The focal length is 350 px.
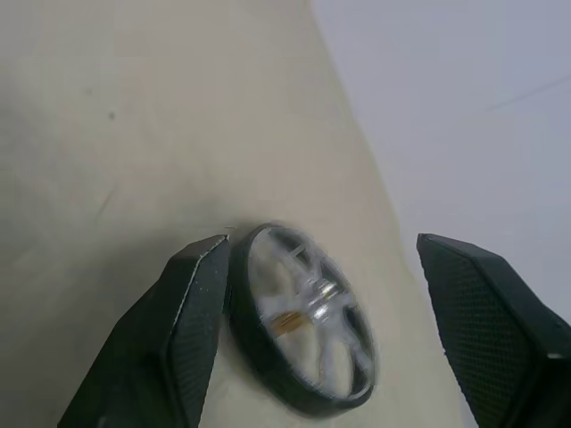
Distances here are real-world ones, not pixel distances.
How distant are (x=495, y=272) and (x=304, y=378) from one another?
0.08 meters

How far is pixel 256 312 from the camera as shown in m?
0.12

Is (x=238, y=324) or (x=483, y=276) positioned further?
(x=238, y=324)

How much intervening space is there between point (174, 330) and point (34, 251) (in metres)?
0.05

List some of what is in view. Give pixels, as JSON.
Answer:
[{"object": "rotor", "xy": [303, 330]}]

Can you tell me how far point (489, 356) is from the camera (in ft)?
0.22

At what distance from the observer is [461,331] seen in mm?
78

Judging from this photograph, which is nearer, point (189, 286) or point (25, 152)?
point (189, 286)

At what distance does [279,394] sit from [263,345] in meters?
0.02

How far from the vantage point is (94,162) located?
11.2cm

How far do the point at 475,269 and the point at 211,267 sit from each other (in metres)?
0.06

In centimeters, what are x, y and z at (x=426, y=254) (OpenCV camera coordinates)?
(3.9, 1.1, 9.8)

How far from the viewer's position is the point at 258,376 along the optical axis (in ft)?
0.41

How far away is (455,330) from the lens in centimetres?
8.1

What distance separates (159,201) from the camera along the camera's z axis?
129mm

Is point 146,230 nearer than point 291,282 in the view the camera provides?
Yes

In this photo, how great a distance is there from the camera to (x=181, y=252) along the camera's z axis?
0.261 ft

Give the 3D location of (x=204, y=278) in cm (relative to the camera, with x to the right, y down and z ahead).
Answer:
(-1.8, 1.4, 7.7)
